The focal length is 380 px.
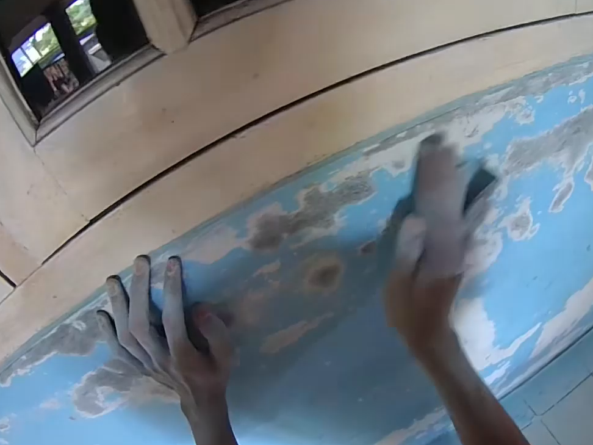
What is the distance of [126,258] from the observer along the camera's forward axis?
0.24m

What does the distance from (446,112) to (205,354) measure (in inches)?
10.61

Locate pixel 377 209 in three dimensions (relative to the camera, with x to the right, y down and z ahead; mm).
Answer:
(64, -10, 294)

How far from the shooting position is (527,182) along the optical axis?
1.121 feet

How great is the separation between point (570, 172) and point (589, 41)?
0.585 feet

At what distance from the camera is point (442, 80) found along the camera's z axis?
0.772 feet

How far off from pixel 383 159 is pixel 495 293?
1.176 feet

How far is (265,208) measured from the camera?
0.858ft

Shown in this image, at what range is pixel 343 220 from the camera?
29.1cm

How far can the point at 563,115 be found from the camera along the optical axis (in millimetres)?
291

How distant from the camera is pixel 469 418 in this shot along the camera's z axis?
0.30 metres

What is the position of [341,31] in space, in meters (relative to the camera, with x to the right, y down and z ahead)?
(0.019, -0.109, 0.194)

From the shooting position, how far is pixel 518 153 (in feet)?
1.00

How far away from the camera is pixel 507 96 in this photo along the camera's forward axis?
0.849 ft

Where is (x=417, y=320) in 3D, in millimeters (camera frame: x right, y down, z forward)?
(100, 83, 297)
